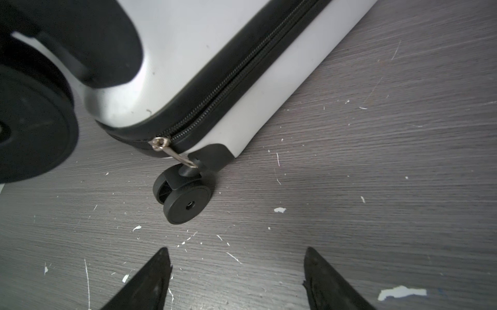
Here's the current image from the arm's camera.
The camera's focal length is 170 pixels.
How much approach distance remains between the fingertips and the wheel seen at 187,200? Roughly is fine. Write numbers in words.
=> four inches
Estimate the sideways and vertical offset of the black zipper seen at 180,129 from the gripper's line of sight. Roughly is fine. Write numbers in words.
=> left two inches, up two inches
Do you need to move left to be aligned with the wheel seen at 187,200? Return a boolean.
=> true
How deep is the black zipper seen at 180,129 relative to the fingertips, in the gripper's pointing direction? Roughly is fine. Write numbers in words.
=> two inches
